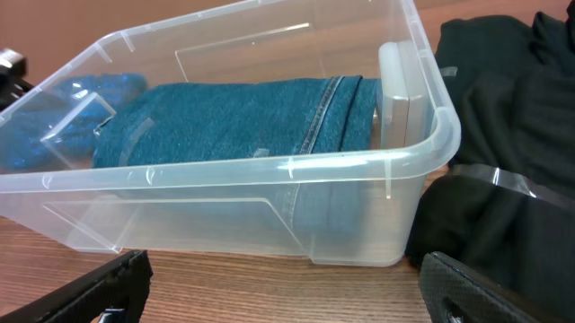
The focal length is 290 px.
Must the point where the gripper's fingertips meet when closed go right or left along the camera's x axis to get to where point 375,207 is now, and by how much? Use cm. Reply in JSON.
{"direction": "right", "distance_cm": 4.9}

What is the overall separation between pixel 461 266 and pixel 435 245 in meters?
0.131

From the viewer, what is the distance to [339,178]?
134 millimetres

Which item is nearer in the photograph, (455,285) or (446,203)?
(455,285)

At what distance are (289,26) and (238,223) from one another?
0.831 feet

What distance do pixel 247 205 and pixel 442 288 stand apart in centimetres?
11.6

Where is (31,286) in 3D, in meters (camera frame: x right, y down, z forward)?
(-0.261, 0.131, 0.298)

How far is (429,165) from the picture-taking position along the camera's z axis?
0.411 ft

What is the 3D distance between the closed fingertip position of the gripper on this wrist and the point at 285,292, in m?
0.148

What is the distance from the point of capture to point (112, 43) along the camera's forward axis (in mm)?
386

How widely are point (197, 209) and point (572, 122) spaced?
267 millimetres

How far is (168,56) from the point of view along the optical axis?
397 millimetres

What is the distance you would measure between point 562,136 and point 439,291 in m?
0.194

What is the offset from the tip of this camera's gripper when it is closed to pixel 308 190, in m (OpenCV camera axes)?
(0.013, -0.019, 0.057)

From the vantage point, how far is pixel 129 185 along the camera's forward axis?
16.9cm

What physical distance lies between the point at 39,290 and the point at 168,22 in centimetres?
33.0

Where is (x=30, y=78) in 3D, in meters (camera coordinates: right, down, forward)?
(-0.701, -0.226, 0.797)

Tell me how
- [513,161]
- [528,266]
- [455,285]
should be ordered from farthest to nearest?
1. [513,161]
2. [528,266]
3. [455,285]

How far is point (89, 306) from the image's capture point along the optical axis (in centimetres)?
6.8

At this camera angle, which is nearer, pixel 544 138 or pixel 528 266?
pixel 528 266

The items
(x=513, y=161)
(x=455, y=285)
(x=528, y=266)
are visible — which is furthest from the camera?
(x=513, y=161)

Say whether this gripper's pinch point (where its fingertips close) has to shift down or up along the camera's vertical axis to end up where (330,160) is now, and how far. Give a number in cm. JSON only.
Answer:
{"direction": "up", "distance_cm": 3.5}

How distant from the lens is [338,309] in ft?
0.684

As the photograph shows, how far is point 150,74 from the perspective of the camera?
16.55 inches

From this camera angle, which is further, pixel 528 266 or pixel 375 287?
pixel 375 287

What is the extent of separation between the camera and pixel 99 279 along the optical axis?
7.2 centimetres

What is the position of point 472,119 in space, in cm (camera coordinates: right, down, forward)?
(15.3, -3.3, 23.6)
